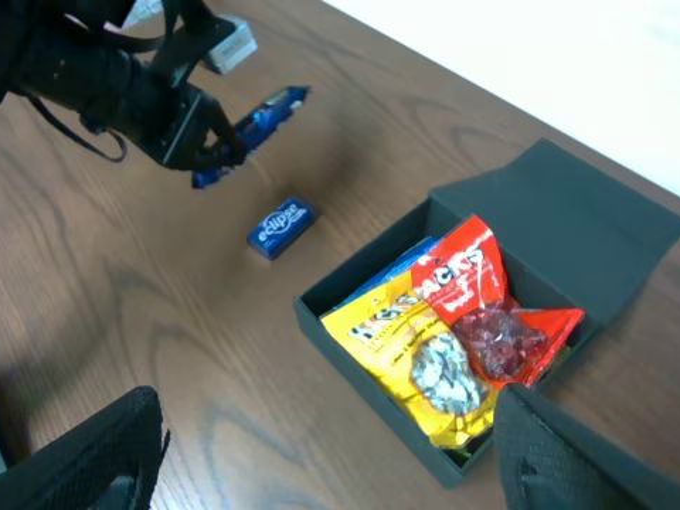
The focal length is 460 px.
Prompt: Is it wrong to say the red snack packet at pixel column 513, row 337 isn't to the right of the yellow snack packet at pixel column 387, row 326?
Response: yes

Prompt: If the robot pushed the yellow snack packet at pixel column 387, row 326 sideways toward the red snack packet at pixel column 513, row 337, would it push to the right or left, as seen by the camera?
Response: right

